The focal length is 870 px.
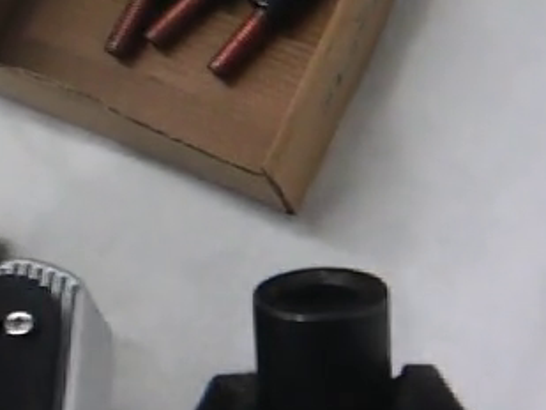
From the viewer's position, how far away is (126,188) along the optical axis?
34.5 cm

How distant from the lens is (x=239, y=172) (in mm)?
302

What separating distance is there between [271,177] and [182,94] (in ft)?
0.260

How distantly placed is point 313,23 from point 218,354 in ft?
0.443

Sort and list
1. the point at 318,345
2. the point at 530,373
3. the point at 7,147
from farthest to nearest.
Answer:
the point at 7,147, the point at 530,373, the point at 318,345

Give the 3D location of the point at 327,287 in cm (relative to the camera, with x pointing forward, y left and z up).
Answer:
(11.4, -0.7, -1.1)

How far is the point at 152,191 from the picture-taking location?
34.2cm

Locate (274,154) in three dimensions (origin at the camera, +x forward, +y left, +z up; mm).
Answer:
(286, -1, 17)

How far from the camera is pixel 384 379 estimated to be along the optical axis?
4.26 inches

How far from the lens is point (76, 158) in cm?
35.4

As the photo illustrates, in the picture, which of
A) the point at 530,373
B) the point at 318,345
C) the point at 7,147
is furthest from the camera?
the point at 7,147

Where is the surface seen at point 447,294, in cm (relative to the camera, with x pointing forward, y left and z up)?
(30.3, -6.1, -3.1)

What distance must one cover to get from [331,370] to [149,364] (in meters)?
0.230

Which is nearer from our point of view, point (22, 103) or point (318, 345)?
point (318, 345)

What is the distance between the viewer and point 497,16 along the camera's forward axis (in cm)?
32.3

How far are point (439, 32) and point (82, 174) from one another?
0.151 meters

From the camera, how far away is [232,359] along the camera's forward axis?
0.318 m

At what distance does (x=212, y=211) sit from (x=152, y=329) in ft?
0.161

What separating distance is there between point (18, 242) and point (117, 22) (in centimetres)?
9.8

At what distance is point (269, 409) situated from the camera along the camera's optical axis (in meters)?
0.108

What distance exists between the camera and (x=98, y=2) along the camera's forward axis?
37.1 centimetres

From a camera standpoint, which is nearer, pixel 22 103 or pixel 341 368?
pixel 341 368

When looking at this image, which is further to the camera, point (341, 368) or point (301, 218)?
point (301, 218)
